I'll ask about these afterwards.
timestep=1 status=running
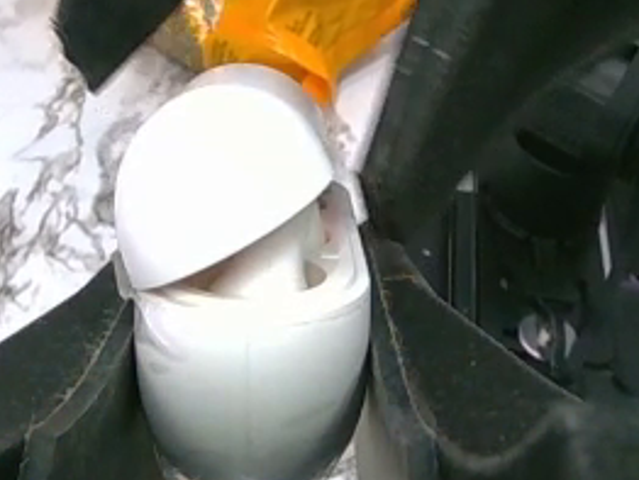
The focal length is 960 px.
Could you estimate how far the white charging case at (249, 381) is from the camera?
9 centimetres

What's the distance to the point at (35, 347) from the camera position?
9 centimetres

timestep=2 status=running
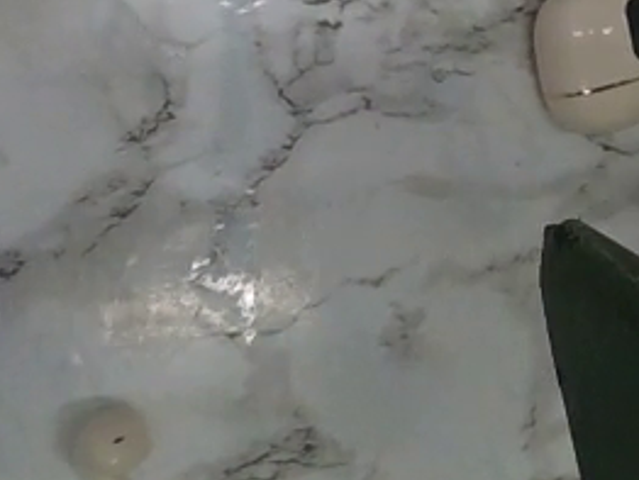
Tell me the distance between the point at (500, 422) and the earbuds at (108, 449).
12 centimetres

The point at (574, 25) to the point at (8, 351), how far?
17 centimetres

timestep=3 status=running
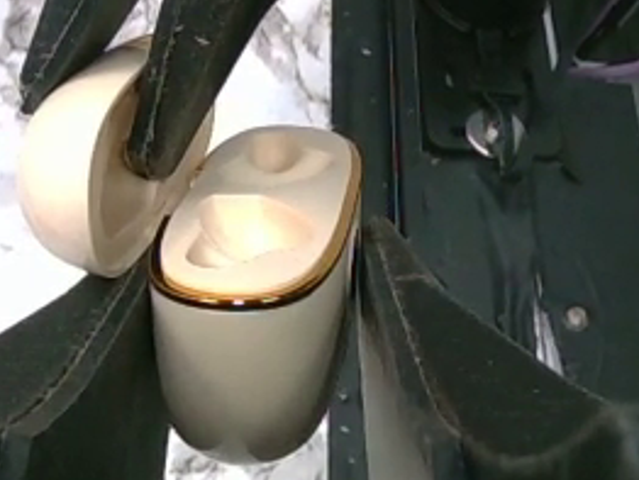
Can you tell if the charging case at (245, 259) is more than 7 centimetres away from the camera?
yes

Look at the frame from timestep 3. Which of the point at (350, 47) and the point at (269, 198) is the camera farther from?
the point at (350, 47)

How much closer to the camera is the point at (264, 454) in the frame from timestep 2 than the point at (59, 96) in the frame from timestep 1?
30 centimetres

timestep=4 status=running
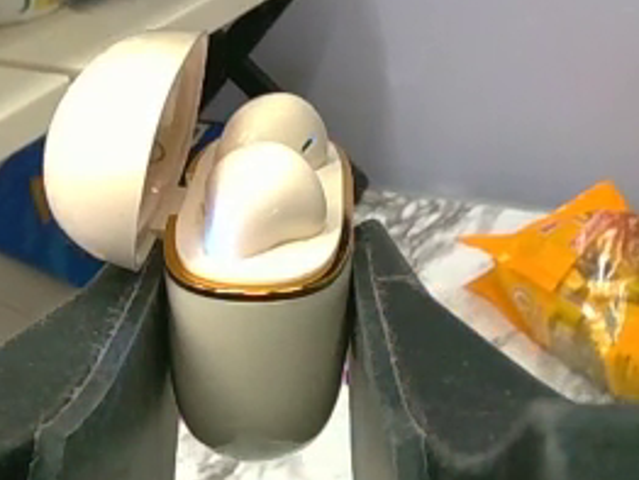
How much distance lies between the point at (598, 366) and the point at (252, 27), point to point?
38 centimetres

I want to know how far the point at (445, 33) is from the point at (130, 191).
68 centimetres

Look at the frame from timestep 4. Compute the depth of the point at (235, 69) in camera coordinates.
80 centimetres

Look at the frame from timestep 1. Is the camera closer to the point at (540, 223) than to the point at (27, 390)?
no

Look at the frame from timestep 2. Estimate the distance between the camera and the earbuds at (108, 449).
23 centimetres

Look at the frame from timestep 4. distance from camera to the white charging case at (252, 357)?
11 centimetres

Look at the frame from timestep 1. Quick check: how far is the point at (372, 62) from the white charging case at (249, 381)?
55 centimetres

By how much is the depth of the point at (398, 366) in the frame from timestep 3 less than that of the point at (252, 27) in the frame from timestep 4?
68 centimetres

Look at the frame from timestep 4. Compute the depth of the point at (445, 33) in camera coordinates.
75 centimetres

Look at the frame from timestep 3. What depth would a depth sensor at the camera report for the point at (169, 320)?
11 centimetres

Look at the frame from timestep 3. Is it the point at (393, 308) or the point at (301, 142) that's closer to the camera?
the point at (393, 308)

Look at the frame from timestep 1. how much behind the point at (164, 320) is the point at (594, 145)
35 centimetres

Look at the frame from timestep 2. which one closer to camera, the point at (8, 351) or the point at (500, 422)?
the point at (8, 351)

